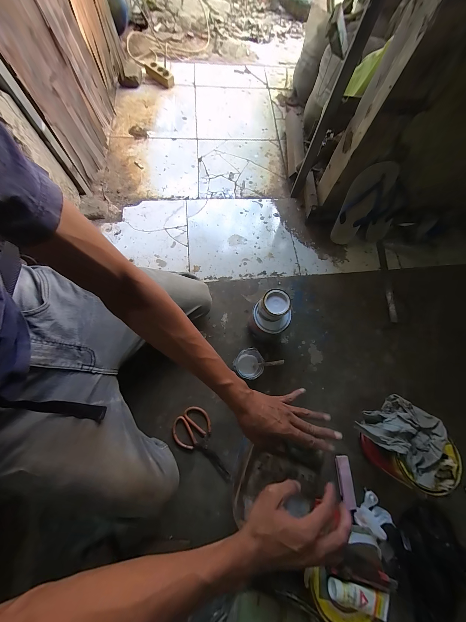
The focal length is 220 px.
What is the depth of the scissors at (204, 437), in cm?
62.0
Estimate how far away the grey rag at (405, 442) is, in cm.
52.7
